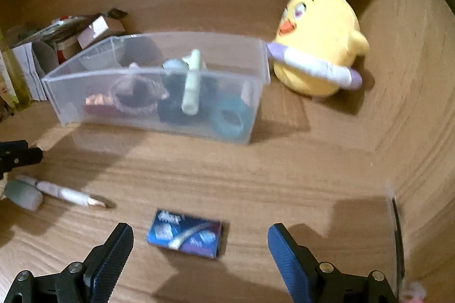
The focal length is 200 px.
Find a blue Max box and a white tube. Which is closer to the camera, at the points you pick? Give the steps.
Blue Max box: pixel (185, 233), depth: about 13.2 cm
White tube: pixel (192, 83), depth: about 15.3 cm
Depths: 13.2 < 15.3
Closer to the camera: blue Max box
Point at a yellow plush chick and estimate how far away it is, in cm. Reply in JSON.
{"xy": [319, 25], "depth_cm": 16.4}
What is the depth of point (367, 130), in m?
0.21
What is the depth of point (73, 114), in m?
0.22
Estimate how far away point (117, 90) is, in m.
0.17
